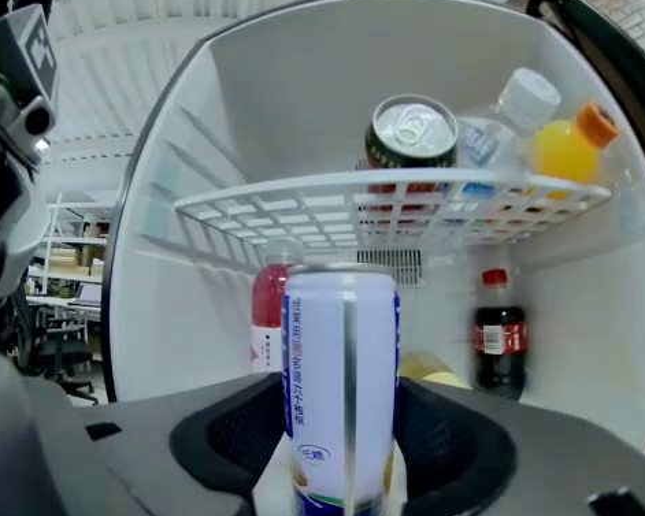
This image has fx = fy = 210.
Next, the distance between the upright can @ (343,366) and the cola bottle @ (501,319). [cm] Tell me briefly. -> Just about 22.4 cm.
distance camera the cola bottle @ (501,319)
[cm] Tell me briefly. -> Somewhere near 17.6 cm.
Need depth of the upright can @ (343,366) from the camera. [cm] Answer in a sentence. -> That's 6.6 cm.
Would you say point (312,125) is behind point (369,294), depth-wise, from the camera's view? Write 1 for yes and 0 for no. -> 1
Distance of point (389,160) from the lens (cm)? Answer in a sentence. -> I'd say 12.3 cm.
